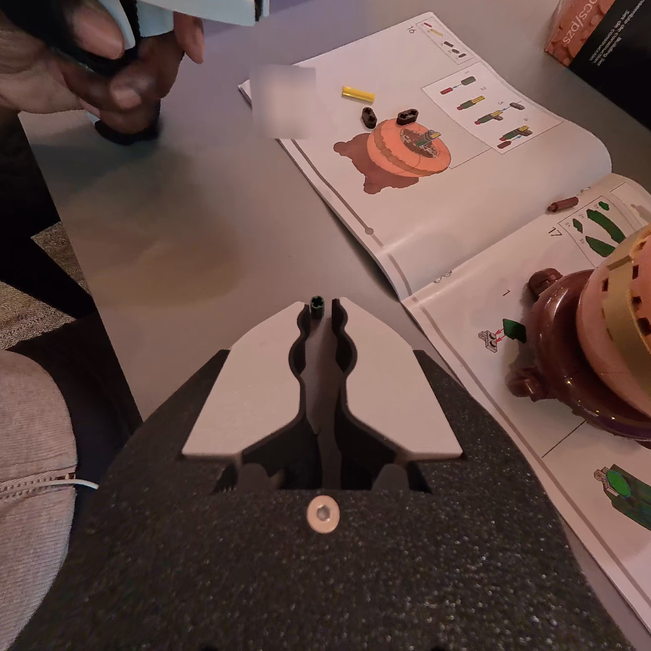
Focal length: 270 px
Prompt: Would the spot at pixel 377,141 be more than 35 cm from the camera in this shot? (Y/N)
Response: N.

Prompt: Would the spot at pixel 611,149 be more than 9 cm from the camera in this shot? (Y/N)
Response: Y.

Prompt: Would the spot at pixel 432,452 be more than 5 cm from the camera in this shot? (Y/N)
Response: Y.

